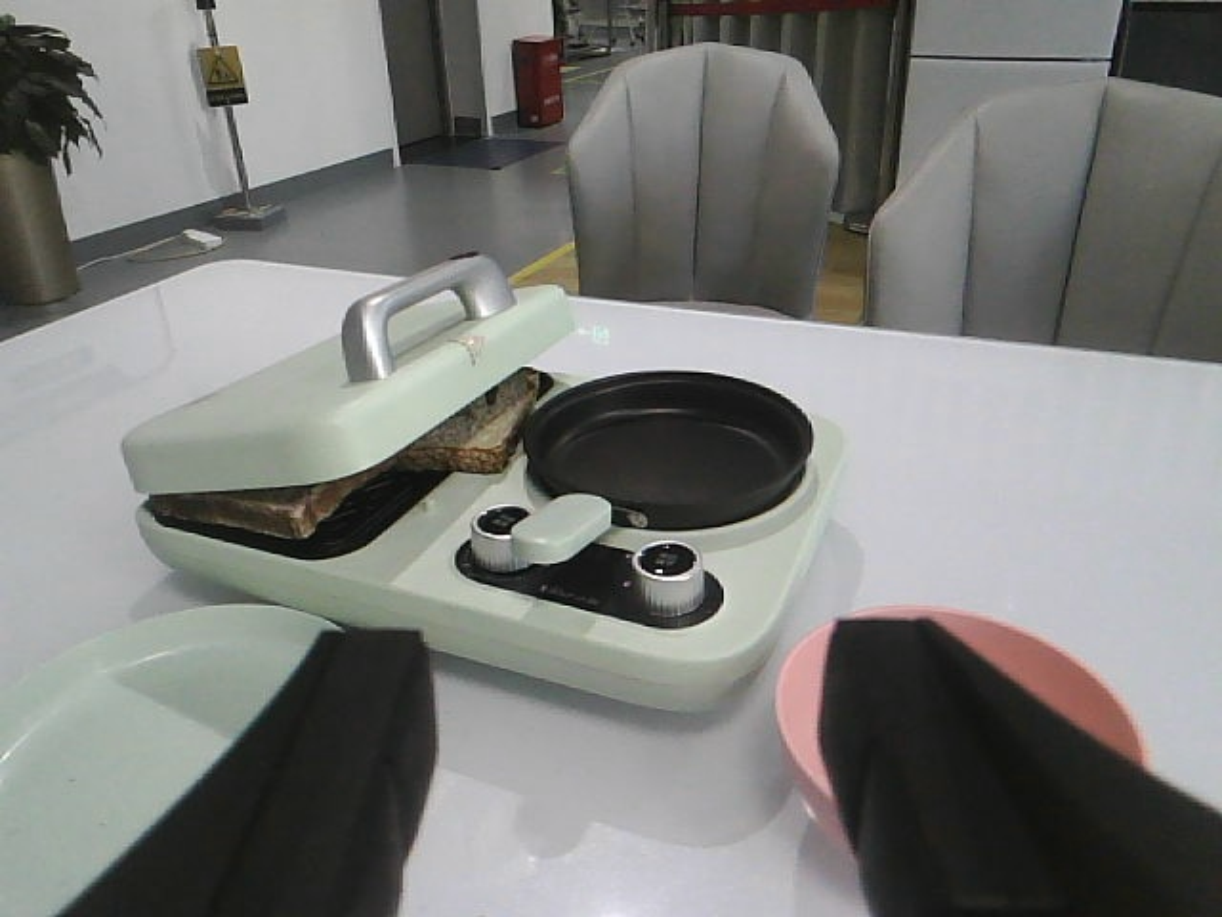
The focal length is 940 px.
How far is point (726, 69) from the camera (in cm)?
173.2
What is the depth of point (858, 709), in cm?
9.7
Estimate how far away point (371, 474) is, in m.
0.51
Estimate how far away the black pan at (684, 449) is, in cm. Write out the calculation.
True span ≈ 15.6 cm
Opposite edges: (526, 449), (810, 449)
Span in the image = 810 - 526 = 284 px
Distance = focal length · true span / span in the image = 940 · 15.6 / 284 = 51.6 cm
